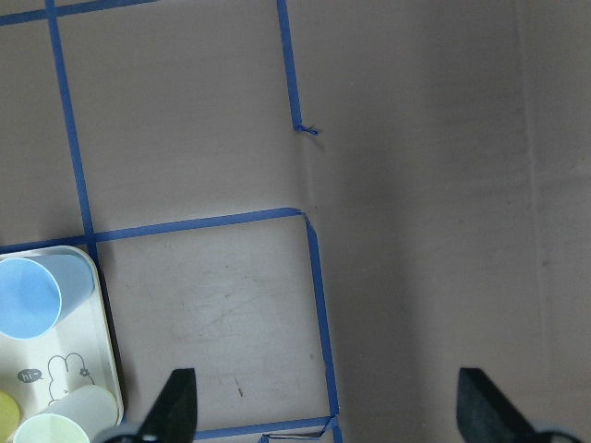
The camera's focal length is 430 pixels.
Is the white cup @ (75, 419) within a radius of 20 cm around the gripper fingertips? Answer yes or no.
no

